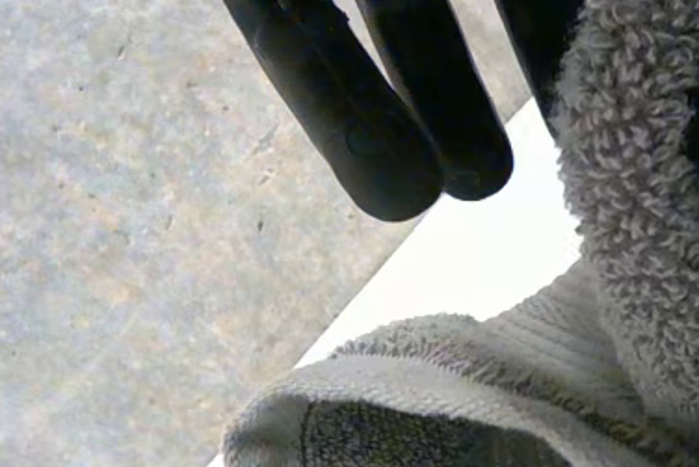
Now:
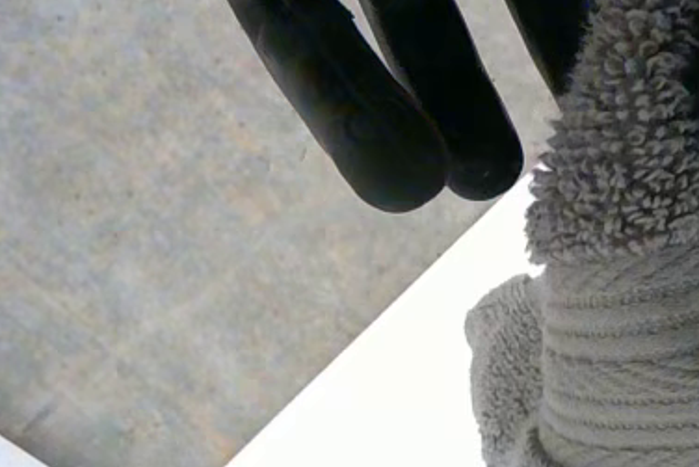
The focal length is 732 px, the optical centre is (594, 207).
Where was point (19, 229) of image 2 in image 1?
out of view
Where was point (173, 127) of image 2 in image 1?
[7, 206]
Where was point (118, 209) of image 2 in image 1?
out of view
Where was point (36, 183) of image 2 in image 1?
out of view
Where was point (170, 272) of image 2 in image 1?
[18, 371]
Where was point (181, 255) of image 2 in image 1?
[30, 350]
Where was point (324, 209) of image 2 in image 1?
[198, 279]
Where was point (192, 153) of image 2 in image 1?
[33, 233]
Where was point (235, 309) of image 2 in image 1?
[102, 403]
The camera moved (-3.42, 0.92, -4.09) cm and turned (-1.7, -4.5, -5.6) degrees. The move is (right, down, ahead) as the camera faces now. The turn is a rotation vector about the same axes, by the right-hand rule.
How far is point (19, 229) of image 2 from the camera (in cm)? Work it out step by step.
In image 1: out of view, so can't triangulate
Depth by eye ≈ 56.1 cm
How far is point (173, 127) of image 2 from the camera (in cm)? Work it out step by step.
In image 1: (7, 206)
Lens distortion: too large to triangulate
Depth by eye ≈ 59.1 cm
